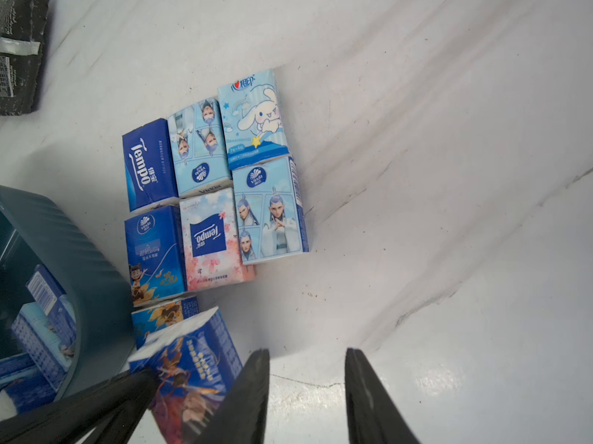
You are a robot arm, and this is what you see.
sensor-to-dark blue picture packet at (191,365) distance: 0.133 meters
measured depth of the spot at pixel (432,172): 0.191 meters
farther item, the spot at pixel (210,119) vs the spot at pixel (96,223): the spot at pixel (96,223)
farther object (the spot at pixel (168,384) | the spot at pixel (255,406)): the spot at pixel (168,384)
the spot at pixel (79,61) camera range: 0.319 meters
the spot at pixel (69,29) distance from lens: 0.331 meters
